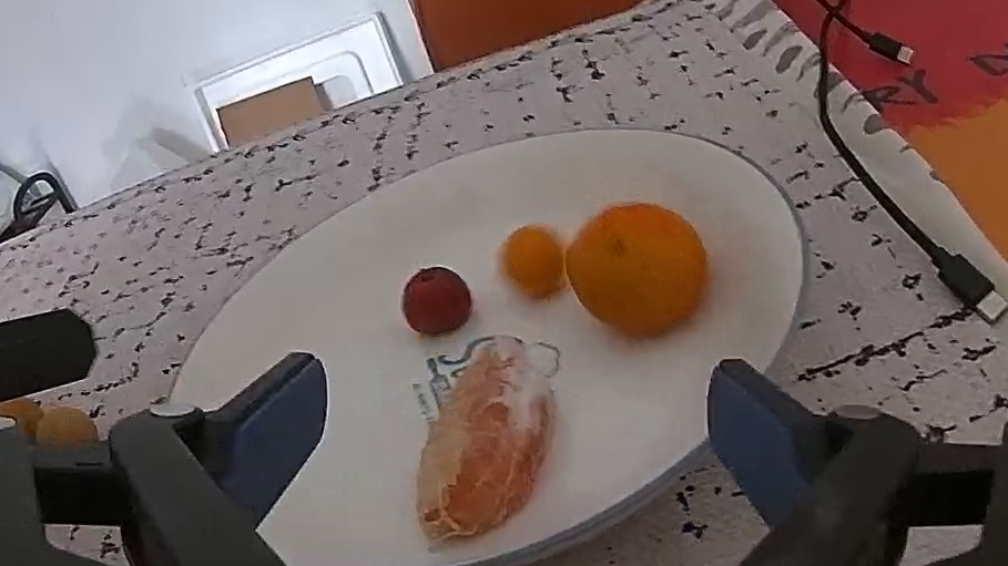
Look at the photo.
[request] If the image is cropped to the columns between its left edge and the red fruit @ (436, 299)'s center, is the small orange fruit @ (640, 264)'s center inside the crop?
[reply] no
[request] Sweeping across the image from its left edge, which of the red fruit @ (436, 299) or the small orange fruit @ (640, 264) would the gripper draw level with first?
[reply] the red fruit
